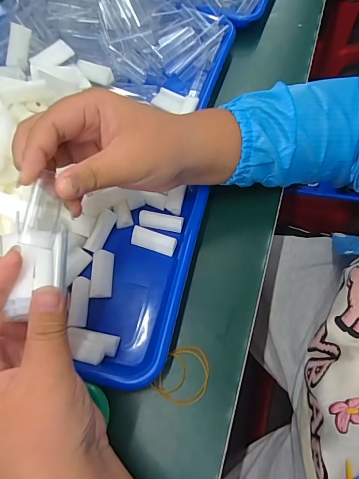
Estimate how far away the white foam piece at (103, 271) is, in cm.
33.9
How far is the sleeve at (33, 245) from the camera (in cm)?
23.0
